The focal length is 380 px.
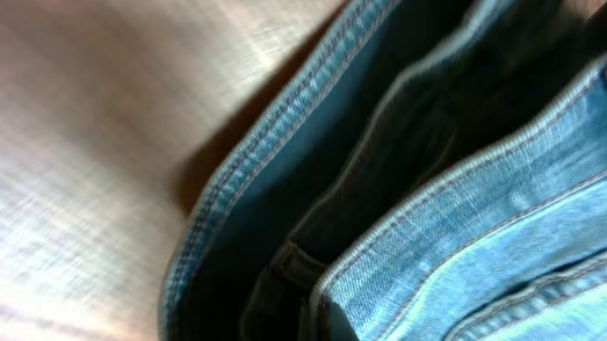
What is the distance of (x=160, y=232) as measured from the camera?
114 mm

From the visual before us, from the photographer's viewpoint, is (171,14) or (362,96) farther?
(362,96)

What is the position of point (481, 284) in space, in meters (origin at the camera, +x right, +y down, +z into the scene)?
(0.082, 0.053, 0.170)

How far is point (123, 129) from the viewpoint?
0.097 metres

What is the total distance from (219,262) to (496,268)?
0.128 m

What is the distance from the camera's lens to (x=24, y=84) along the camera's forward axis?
85 millimetres

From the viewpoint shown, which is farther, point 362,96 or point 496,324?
point 496,324

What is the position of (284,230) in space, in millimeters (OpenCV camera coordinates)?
(-6, 19, 118)

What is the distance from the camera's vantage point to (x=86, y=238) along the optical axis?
105 mm

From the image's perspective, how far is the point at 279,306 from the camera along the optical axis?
114 mm

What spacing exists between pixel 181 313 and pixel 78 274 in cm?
3.1

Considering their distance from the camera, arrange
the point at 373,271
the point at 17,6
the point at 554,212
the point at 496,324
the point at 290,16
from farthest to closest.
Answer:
1. the point at 496,324
2. the point at 554,212
3. the point at 373,271
4. the point at 290,16
5. the point at 17,6

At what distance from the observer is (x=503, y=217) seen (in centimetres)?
14.9

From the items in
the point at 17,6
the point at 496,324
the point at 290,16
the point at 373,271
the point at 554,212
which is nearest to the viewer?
the point at 17,6

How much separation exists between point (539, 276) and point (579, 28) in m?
0.118

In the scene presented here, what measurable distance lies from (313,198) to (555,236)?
0.414 feet

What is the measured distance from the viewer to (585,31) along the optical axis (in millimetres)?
139

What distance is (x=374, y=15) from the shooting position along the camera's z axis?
115 millimetres

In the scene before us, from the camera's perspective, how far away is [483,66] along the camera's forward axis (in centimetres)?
13.1

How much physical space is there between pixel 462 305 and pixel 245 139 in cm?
13.1

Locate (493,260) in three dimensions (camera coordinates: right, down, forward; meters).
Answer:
(0.085, 0.040, 0.164)

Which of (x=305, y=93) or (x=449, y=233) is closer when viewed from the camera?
(x=305, y=93)

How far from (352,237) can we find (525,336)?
146 mm
